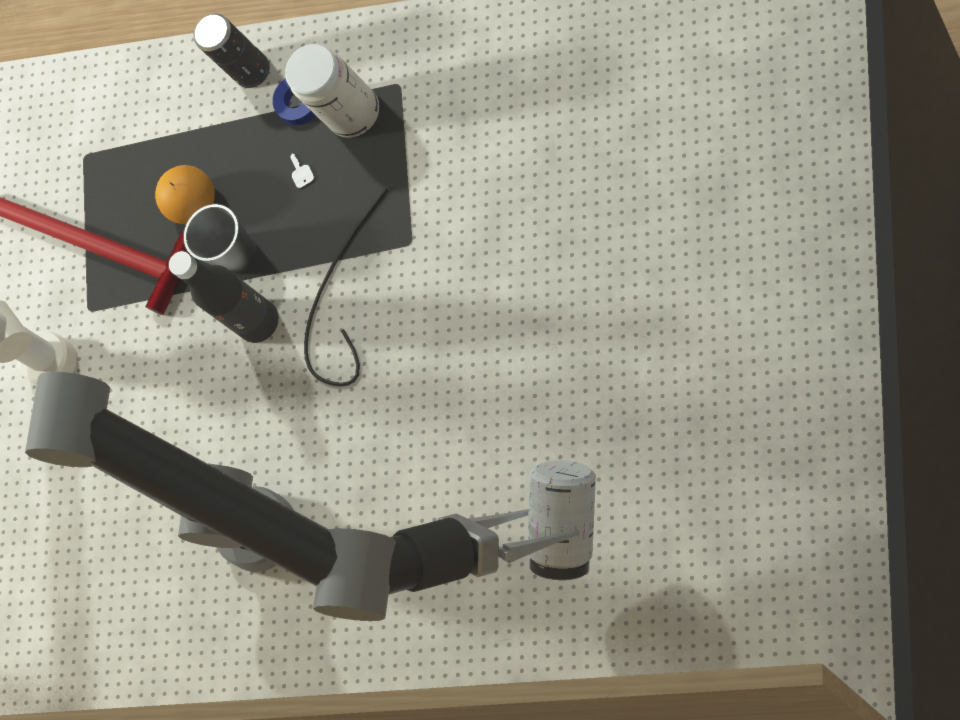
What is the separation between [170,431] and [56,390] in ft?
1.935

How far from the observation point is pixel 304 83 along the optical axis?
337.8 cm

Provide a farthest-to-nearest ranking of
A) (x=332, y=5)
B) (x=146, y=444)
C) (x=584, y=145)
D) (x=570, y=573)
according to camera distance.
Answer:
(x=332, y=5) → (x=584, y=145) → (x=570, y=573) → (x=146, y=444)

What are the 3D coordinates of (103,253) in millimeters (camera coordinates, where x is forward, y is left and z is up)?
(3559, 502, 142)

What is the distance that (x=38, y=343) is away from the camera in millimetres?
3483

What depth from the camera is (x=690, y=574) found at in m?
3.170

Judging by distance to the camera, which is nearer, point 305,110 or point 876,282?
point 876,282

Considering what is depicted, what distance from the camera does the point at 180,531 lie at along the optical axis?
323.4 centimetres

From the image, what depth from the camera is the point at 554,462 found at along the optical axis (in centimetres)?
311.0

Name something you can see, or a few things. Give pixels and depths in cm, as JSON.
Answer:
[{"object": "jar", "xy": [332, 90], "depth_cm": 338.3}, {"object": "key", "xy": [301, 173], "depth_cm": 351.2}]

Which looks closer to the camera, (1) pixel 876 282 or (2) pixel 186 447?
(1) pixel 876 282

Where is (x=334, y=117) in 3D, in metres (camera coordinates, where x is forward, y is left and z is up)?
(3.438, 0.187, 0.312)

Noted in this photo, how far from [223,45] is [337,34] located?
0.175m

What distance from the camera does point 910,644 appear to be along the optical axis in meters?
2.925

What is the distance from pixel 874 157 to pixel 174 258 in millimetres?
857

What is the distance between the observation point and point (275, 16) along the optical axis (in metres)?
4.496

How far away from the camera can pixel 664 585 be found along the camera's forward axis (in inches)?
125.06

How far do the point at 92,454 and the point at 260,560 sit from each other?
489 mm
